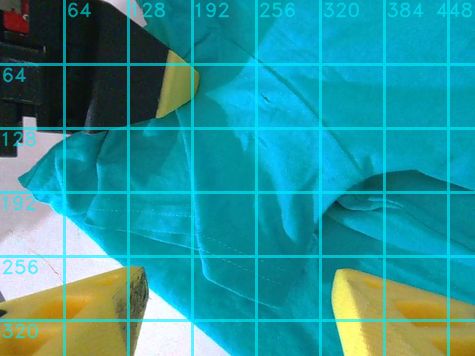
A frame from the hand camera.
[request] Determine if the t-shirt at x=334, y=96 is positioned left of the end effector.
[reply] no
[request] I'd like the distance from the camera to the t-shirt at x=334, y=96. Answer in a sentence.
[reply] It's 13.3 centimeters away.
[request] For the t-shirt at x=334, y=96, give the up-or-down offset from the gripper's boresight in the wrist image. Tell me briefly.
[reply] About 4.6 centimeters up.
